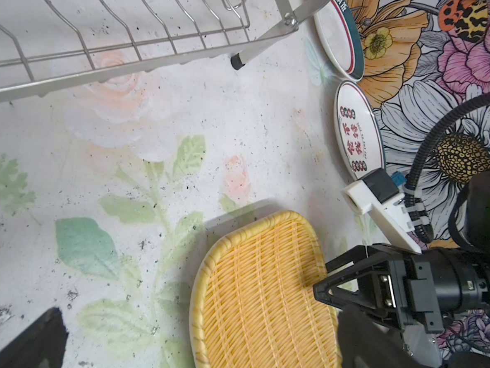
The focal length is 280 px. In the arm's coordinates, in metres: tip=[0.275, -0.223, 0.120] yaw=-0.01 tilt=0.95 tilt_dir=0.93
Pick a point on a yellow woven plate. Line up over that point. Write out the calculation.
Yellow woven plate: pixel (264, 337)
Where the gripper would land: (90, 286)
Error right in the image ≈ 0.167 m
Error up in the image ≈ -0.056 m
Image right, in the arm's axes = (cos(yaw), sin(yaw)) = (cos(-0.01), sin(-0.01)) = (1.000, -0.010)
Image up, in the arm's axes = (-sin(yaw), cos(yaw)) = (0.010, 1.000)
Move = error right × image right + error up × image up = 0.167 × (1.000, -0.010) + (-0.056) × (0.010, 1.000) = (0.166, -0.058) m
Target = tip + move = (0.275, -0.223) + (0.166, -0.058) = (0.441, -0.281) m
Length of the move = √(0.166² + (-0.058)²) = 0.176 m
Lined up before moving (within 0.02 m)? 0.176 ≥ 0.02, so no
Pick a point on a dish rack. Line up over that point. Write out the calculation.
Dish rack: pixel (192, 18)
Where the gripper would land: (90, 286)
Error right in the image ≈ 0.079 m
Error up in the image ≈ 0.236 m
Image right, in the arm's axes = (cos(yaw), sin(yaw)) = (cos(-0.01), sin(-0.01)) = (1.000, -0.010)
Image up, in the arm's axes = (-sin(yaw), cos(yaw)) = (0.010, 1.000)
Move = error right × image right + error up × image up = 0.079 × (1.000, -0.010) + 0.236 × (0.010, 1.000) = (0.081, 0.235) m
Target = tip + move = (0.275, -0.223) + (0.081, 0.235) = (0.356, 0.012) m
Length of the move = √(0.081² + 0.235²) = 0.249 m
Lined up before moving (within 0.02 m)? 0.249 ≥ 0.02, so no
